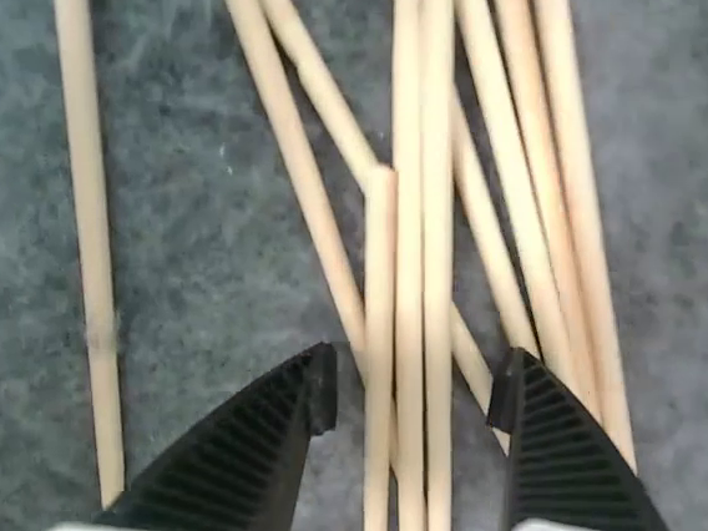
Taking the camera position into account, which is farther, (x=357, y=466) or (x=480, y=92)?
(x=357, y=466)

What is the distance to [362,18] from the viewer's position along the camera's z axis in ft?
0.352

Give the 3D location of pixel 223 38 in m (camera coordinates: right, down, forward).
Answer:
(-0.025, -0.043, 0.109)

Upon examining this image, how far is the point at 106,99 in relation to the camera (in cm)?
11.3

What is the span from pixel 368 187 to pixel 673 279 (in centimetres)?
6.9

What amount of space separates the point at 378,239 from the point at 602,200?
0.156 ft

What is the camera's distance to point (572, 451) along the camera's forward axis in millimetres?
92

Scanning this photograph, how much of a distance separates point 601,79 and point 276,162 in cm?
6.6

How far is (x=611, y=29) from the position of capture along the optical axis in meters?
0.106

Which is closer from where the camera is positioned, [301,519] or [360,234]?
[360,234]

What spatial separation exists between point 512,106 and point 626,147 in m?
0.025

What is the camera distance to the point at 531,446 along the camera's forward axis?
9.3cm

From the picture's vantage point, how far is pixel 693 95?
0.356ft

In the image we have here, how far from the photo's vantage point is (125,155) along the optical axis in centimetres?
11.6

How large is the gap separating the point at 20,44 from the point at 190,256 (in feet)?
0.167

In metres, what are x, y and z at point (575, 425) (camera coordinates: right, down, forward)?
(0.039, 0.028, 0.097)

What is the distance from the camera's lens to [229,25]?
0.109 meters

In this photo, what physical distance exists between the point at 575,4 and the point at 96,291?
0.111 m

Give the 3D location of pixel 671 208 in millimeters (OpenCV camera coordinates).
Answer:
(66, -12, 115)

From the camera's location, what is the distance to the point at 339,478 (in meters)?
0.136

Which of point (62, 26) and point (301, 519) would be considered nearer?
point (62, 26)
